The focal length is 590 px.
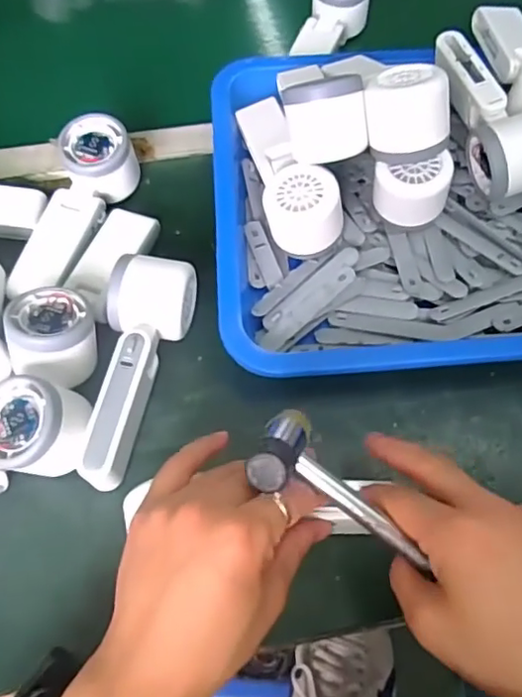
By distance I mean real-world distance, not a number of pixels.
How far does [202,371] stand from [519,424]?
23.0 centimetres

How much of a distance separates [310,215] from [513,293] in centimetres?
16.5

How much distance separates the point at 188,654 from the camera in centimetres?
26.7

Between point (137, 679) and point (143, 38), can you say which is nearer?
point (137, 679)

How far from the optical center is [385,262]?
0.471 m

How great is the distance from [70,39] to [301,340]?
2.417 ft

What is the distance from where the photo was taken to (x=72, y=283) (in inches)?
17.72

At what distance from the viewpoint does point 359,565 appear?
14.74 inches

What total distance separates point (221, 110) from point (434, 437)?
0.329 metres

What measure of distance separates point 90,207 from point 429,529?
0.355 meters

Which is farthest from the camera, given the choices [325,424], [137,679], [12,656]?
[325,424]

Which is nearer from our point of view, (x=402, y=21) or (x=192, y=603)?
(x=192, y=603)

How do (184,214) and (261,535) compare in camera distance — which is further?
(184,214)

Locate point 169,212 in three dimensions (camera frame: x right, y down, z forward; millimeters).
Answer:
(-79, -117, 510)

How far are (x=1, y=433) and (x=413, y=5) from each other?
162.2 centimetres

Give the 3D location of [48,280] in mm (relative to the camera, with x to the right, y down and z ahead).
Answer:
(-163, -52, 453)

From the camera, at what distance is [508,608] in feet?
0.867

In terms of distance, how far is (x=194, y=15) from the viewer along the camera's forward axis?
1.029 m

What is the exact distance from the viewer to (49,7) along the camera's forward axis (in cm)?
84.8

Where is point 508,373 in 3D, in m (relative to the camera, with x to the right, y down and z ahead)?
(0.182, 0.018, 0.439)

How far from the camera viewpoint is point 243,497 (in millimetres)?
294

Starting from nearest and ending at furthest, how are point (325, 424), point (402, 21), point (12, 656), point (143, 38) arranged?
point (12, 656), point (325, 424), point (143, 38), point (402, 21)

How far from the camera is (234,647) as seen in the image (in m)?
0.277
